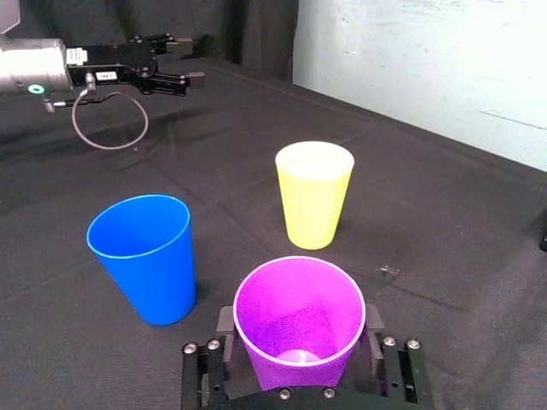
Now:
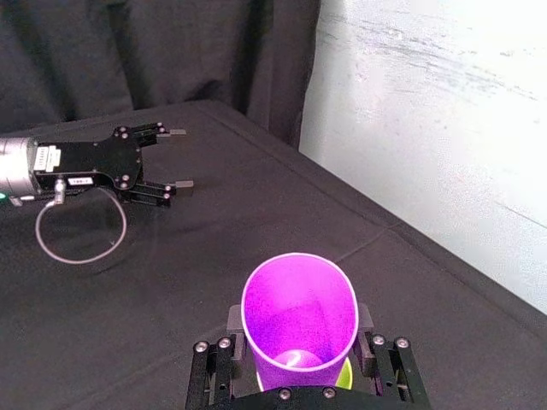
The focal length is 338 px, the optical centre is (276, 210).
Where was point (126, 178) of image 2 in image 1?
[145, 69]
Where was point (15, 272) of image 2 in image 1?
[54, 173]
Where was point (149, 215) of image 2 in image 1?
[164, 129]
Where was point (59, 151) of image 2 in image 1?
[85, 52]
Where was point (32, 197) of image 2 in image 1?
[65, 98]
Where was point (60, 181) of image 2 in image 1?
[89, 74]
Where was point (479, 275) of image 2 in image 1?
[461, 145]
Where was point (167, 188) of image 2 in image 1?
[181, 77]
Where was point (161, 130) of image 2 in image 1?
[170, 38]
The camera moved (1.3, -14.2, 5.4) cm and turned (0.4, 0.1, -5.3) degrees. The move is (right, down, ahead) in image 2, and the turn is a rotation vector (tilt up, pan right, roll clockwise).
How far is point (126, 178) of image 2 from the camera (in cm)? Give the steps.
Same point in image 1: (145, 69)
Lens distortion: small
With the camera's turn undone = (145, 69) rotated by (-0.4, -0.1, 5.3) degrees = (158, 60)
Disparity in y = 60 - 178 = -118 px
Pixels from centre = 60 - 210 = -150 px
Depth = (focal length * move down - pixels from centre * move ahead) / disparity = (338 * (-14.2) - (-150) * 5.4) / (-118) = (-4799.6 - (-810)) / (-118) = -3989.6 / (-118) = 33.8 cm
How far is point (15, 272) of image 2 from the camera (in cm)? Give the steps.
Same point in image 1: (54, 173)
Lens distortion: small
With the camera's turn undone = (54, 173) rotated by (-0.4, -0.1, 5.3) degrees = (58, 155)
Disparity in y = 155 - 272 = -117 px
Pixels from centre = 155 - 210 = -55 px
Depth = (focal length * move down - pixels from centre * move ahead) / disparity = (338 * (-14.2) - (-55) * 5.4) / (-117) = (-4799.6 - (-297)) / (-117) = -4502.6 / (-117) = 38.5 cm
